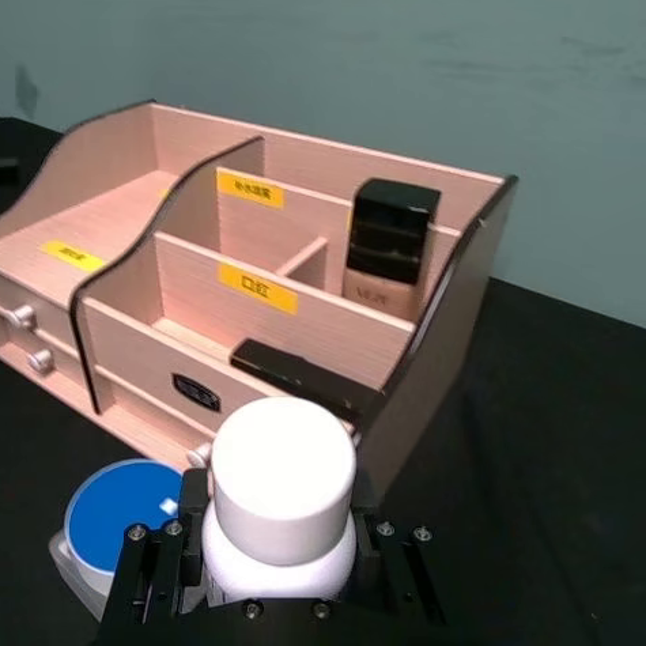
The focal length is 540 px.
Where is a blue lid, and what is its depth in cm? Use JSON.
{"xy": [128, 493], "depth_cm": 22.9}
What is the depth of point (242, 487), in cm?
11.9
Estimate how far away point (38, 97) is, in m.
0.795
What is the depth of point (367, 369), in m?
0.261
